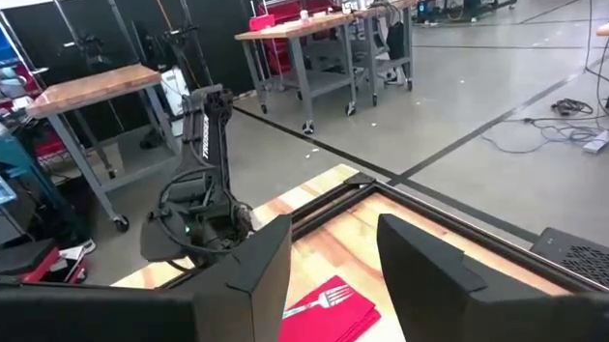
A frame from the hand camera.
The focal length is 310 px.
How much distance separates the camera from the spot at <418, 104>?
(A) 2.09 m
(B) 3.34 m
B
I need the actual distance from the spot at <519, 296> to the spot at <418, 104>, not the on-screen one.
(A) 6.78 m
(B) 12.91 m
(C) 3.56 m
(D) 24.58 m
C
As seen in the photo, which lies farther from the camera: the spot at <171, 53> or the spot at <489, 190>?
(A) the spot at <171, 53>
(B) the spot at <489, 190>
A
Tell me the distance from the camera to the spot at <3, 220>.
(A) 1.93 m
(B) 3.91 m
A
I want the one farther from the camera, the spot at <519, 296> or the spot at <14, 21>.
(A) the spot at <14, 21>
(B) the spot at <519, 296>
A
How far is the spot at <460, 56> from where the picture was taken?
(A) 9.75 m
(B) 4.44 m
B
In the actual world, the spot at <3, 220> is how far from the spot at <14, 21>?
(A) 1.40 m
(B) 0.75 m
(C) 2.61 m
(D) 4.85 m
C
